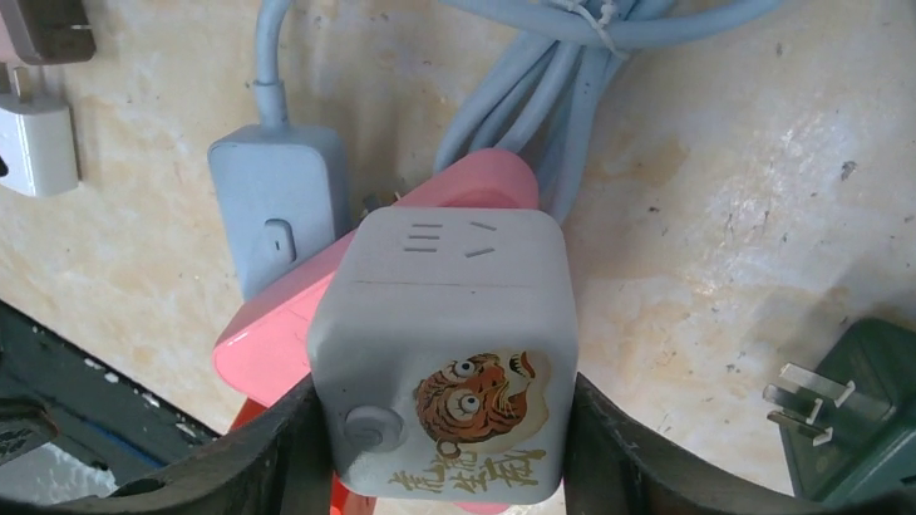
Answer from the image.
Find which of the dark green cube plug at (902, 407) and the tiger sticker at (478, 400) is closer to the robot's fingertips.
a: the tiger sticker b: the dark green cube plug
a
